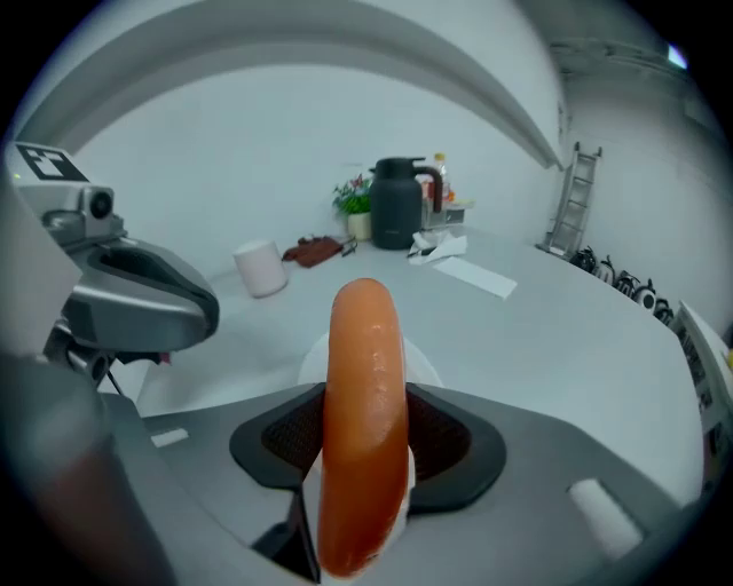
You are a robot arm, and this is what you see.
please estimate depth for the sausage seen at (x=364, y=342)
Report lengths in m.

around 0.096 m

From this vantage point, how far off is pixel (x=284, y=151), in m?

around 0.374 m

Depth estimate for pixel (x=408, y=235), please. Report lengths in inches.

around 16.0 in

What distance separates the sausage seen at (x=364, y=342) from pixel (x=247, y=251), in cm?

around 27.3 cm

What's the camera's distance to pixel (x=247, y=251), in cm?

around 25.4 cm

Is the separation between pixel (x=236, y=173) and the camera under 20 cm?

no

